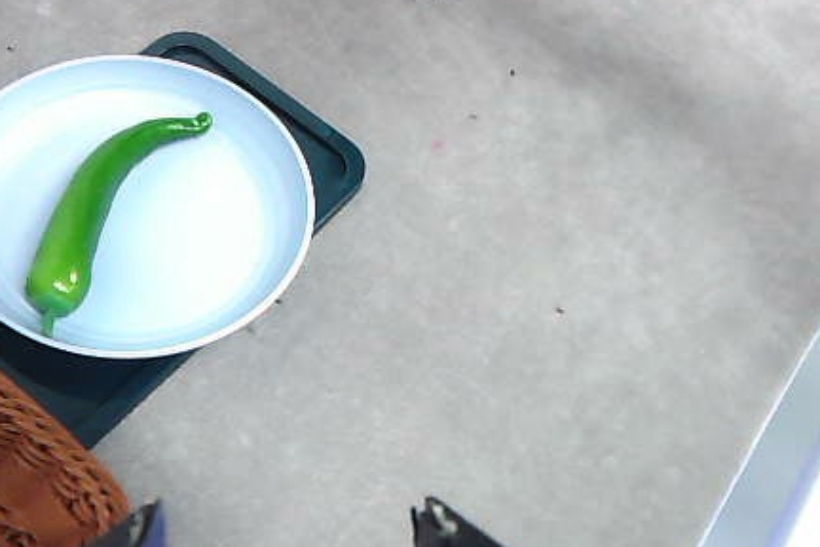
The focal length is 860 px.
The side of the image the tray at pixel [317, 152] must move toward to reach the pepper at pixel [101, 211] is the left.
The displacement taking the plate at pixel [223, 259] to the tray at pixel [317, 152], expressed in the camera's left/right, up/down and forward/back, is 55 millimeters to the right, 70 millimeters up and 44 millimeters forward.
